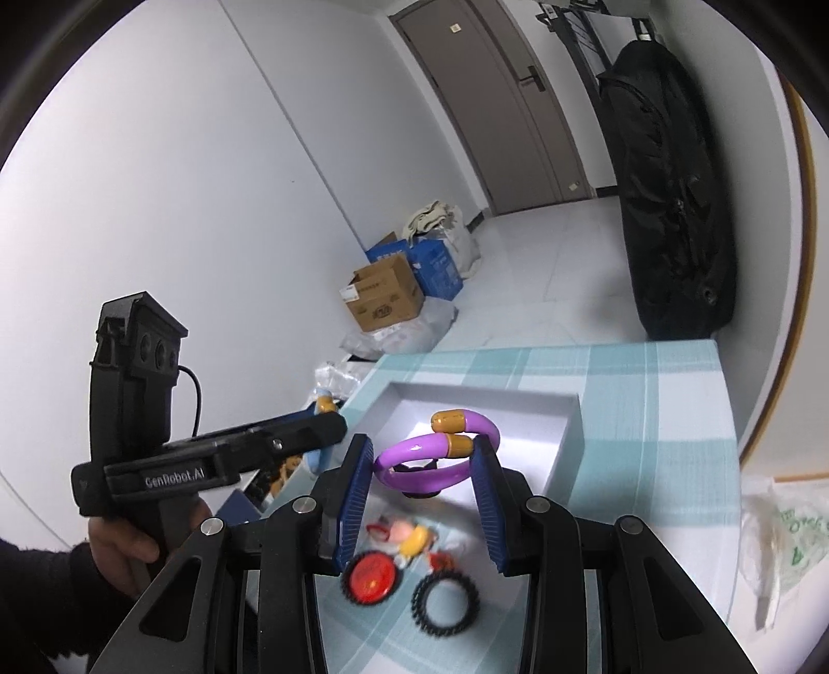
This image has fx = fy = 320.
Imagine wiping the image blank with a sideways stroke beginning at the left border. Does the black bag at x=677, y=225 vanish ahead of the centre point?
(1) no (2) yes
1
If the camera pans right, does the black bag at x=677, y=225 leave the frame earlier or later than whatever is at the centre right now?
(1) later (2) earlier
1
